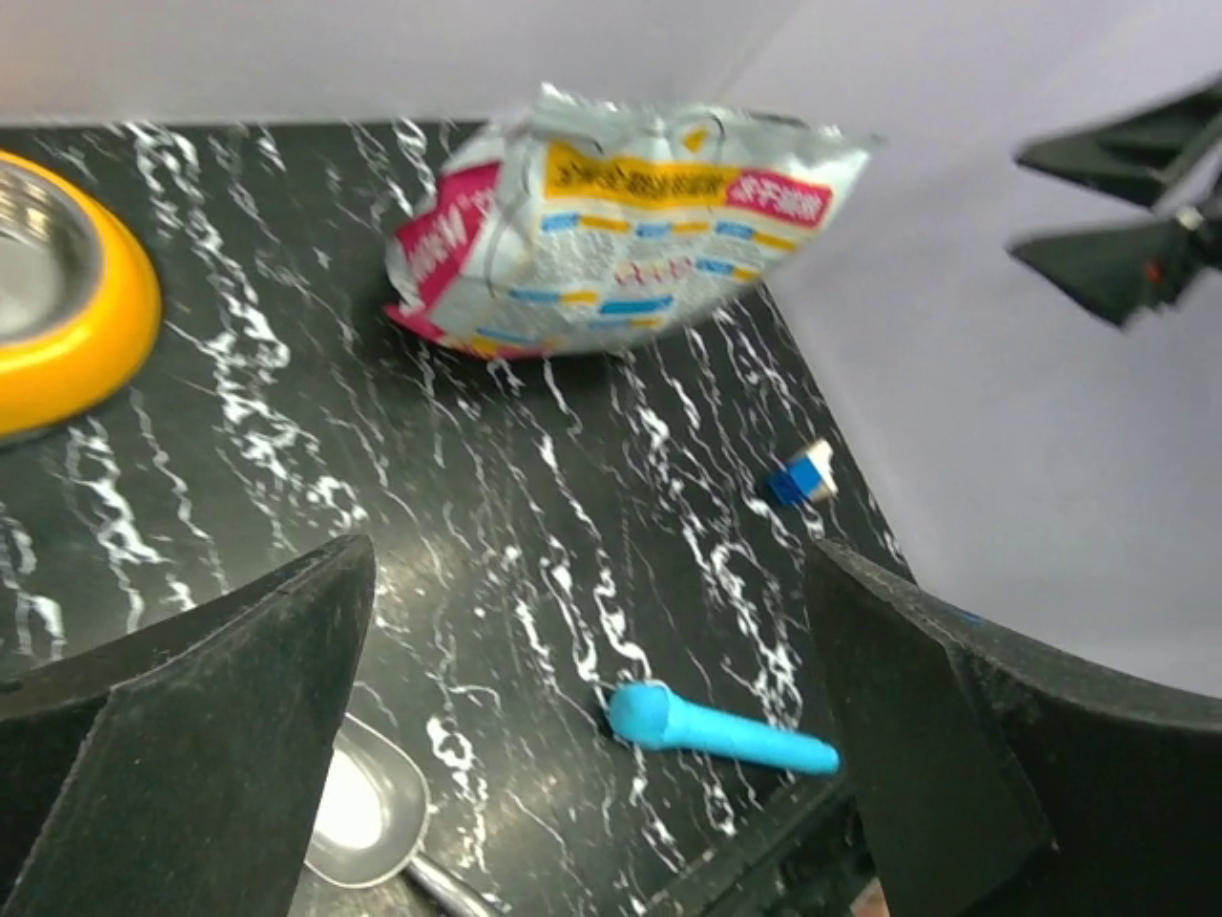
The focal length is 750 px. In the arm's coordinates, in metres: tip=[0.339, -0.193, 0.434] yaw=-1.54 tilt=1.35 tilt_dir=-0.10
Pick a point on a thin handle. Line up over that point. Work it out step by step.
Thin handle: at (447, 889)
Spot straight below the gripper: (253, 729)
Error right in the image ≈ 0.126 m
Error up in the image ≈ -0.091 m
Image right, in the arm's axes = (cos(yaw), sin(yaw)) = (cos(-1.54), sin(-1.54)) = (0.031, -1.000)
Image up, in the arm's axes = (-sin(yaw), cos(yaw)) = (1.000, 0.031)
Move = error right * image right + error up * image up = 0.126 * (0.031, -1.000) + (-0.091) * (1.000, 0.031) = (-0.087, -0.129) m
Target = tip + move = (0.339, -0.193) + (-0.087, -0.129) = (0.252, -0.322) m
Distance to move = sqrt((-0.087)^2 + (-0.129)^2) = 0.156 m
Lined up to begin with (within 0.02 m)? 0.156 >= 0.02, so no
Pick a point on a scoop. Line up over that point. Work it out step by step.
Scoop: at (371, 820)
Spot straight below the gripper: (253, 729)
Error right in the image ≈ 0.080 m
Error up in the image ≈ -0.053 m
Image right, in the arm's axes = (cos(yaw), sin(yaw)) = (cos(-1.54), sin(-1.54)) = (0.031, -1.000)
Image up, in the arm's axes = (-sin(yaw), cos(yaw)) = (1.000, 0.031)
Move = error right * image right + error up * image up = 0.080 * (0.031, -1.000) + (-0.053) * (1.000, 0.031) = (-0.051, -0.082) m
Target = tip + move = (0.339, -0.193) + (-0.051, -0.082) = (0.288, -0.275) m
Distance to move = sqrt((-0.051)^2 + (-0.082)^2) = 0.097 m
Lined up to begin with (within 0.02 m)? 0.097 >= 0.02, so no
